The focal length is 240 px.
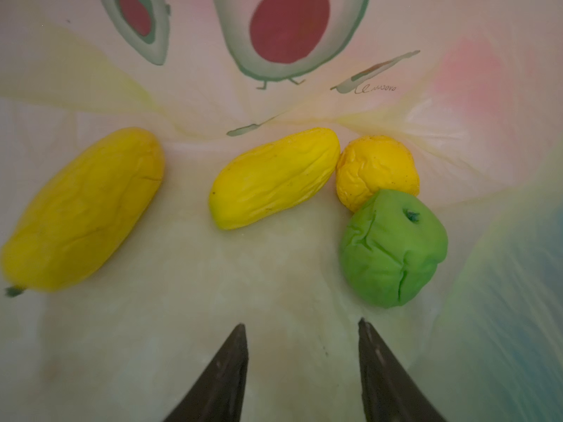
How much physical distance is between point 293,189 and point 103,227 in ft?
0.398

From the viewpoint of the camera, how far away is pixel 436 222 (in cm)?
15.2

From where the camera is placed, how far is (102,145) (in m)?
0.167

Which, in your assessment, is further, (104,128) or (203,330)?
(104,128)

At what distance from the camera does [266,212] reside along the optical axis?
0.614 ft

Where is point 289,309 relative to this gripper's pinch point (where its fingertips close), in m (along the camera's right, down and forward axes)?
(0.000, 0.020, 0.079)

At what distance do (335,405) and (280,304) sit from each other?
6.7cm

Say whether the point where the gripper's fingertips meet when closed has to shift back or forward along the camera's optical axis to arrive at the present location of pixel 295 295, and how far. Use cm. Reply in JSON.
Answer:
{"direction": "forward", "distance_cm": 8.4}

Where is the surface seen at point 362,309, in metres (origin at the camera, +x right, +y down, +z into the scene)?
(0.064, 0.072, 0.183)

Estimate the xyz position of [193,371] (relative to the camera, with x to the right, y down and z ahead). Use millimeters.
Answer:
(-51, 89, 149)

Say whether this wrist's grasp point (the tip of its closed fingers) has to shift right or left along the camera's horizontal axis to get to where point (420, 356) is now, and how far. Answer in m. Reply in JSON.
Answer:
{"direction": "right", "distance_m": 0.097}

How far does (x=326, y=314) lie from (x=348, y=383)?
1.63 inches

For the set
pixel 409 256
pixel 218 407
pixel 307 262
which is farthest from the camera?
pixel 307 262

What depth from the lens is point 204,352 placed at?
15.5cm

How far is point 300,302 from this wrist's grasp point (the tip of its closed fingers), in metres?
0.085

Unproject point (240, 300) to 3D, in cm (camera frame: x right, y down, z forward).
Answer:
(-2.8, 5.9, 17.3)

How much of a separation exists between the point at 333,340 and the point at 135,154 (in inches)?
7.26

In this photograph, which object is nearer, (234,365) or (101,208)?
(234,365)

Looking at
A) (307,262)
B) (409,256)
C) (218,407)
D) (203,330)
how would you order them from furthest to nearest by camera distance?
(307,262)
(203,330)
(409,256)
(218,407)

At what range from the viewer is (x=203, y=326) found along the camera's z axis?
0.532 feet

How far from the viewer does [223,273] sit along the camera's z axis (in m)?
0.181

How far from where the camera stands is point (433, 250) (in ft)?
0.461

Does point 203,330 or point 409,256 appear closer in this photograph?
point 409,256

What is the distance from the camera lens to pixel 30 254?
0.418 feet

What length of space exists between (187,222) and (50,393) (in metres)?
0.110

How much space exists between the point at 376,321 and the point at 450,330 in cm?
6.5

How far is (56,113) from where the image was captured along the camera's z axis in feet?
0.774
